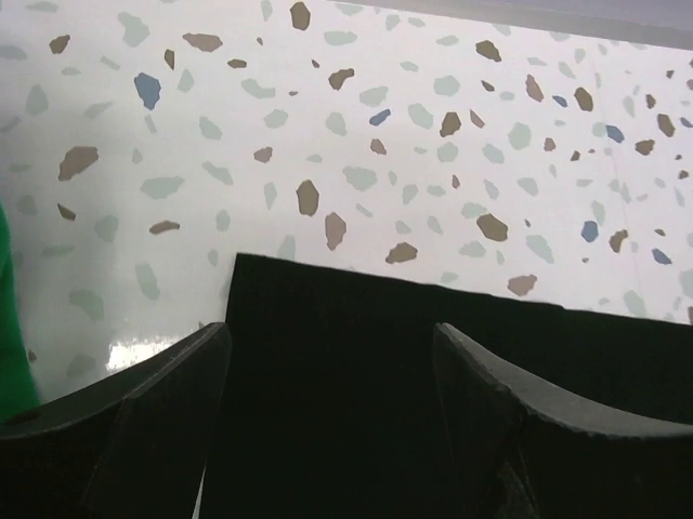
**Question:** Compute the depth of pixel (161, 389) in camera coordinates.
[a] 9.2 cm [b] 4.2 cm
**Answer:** a

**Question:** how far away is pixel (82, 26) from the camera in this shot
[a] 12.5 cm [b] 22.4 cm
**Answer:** b

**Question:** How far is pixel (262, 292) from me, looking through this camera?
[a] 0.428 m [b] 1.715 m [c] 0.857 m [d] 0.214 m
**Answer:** d

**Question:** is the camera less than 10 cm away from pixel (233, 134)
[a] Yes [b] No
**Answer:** b

